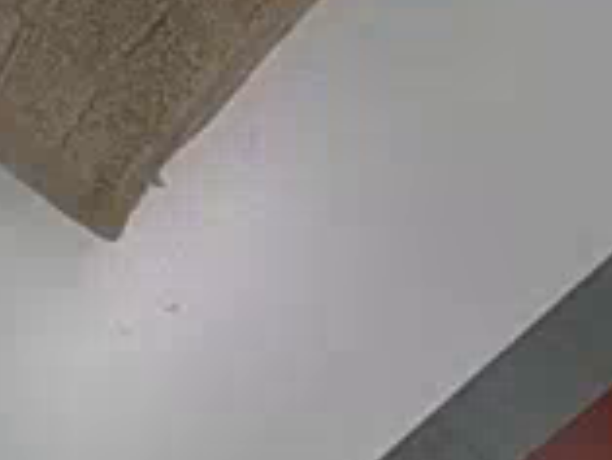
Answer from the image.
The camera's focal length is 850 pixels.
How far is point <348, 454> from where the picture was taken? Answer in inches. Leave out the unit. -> 16.1
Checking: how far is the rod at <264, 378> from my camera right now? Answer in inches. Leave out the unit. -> rod not visible
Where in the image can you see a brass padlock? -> brass padlock not found
